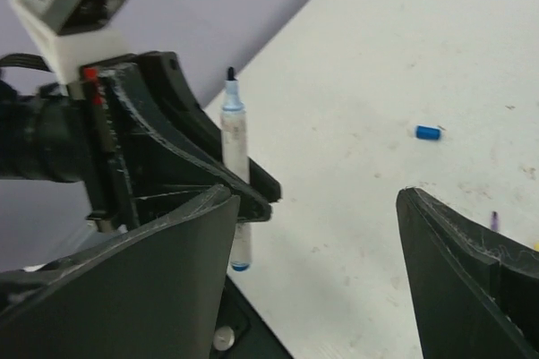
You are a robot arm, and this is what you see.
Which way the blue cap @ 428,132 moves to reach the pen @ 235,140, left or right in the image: left.
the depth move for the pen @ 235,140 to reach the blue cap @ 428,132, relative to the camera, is farther
